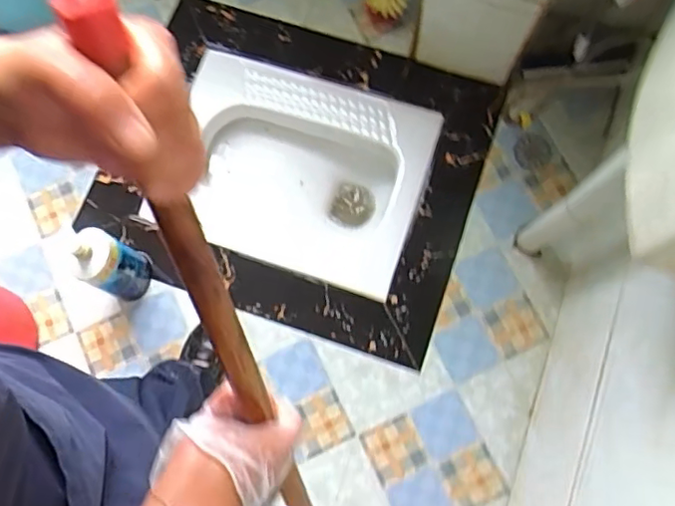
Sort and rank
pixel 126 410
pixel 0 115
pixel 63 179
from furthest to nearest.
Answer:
pixel 63 179
pixel 126 410
pixel 0 115

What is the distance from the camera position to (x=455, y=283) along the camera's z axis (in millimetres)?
1142

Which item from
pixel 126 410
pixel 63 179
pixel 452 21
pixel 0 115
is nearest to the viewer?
pixel 0 115

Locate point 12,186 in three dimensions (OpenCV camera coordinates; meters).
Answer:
(-0.682, -0.139, 1.215)

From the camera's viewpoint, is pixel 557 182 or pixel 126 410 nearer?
pixel 126 410

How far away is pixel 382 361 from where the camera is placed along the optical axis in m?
1.128

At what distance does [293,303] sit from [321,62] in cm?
54.1

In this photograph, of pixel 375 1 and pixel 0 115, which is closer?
pixel 0 115

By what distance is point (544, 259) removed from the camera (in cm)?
114.0

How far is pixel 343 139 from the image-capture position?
1283mm

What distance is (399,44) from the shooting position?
1251 mm

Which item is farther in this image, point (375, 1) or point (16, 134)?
point (375, 1)

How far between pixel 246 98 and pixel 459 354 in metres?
0.729

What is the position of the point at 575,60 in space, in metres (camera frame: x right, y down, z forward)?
(0.467, -0.378, 1.134)

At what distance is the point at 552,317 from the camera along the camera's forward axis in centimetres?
112.8

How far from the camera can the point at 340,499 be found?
107.5cm

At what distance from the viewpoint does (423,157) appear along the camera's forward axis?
1.235 m

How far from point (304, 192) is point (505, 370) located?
0.590 metres

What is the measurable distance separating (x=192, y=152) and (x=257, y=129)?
108.8 cm

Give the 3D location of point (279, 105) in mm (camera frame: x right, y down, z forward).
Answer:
(-129, -330, 1292)

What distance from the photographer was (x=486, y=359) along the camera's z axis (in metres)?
1.108

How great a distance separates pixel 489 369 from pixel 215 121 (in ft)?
2.640

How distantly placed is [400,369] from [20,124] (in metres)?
0.938
